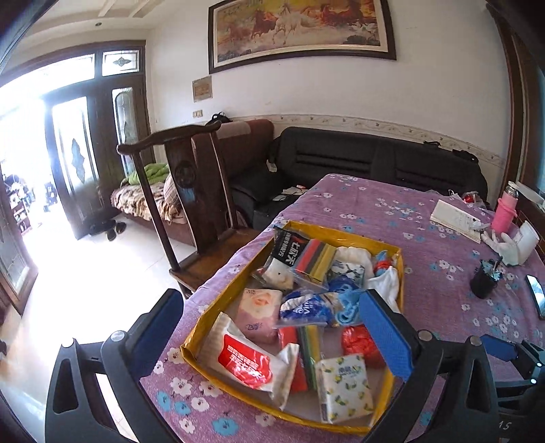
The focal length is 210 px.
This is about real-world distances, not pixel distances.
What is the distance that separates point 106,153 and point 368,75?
3.11m

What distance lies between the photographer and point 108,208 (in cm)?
221.9

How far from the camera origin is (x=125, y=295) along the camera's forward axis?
3.955 feet

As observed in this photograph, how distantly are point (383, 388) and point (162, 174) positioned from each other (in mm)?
2416

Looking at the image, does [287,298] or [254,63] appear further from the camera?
[254,63]

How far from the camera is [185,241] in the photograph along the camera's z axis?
167.1 centimetres

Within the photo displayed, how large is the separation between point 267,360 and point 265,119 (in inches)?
82.11

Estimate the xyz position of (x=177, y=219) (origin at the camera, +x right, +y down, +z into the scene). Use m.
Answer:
(-0.729, -0.076, 1.514)

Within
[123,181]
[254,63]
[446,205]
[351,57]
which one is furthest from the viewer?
[123,181]

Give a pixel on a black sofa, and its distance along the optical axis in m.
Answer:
[374,163], 1.385 m

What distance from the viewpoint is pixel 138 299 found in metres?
1.19

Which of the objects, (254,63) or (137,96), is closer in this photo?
(254,63)

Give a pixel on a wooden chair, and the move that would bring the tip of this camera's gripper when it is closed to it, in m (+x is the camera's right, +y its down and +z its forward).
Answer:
(191, 191), offset (-0.314, -0.183, 0.646)

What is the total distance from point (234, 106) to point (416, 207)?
2043 mm

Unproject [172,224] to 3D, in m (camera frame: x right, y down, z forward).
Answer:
(-0.818, -0.039, 1.598)

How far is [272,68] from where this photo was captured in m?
1.56

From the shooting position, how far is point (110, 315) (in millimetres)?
1035

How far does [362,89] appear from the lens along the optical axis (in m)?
1.34

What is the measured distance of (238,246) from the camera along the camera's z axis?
0.89 m

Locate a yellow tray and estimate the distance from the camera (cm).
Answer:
(340,233), 38.2 cm
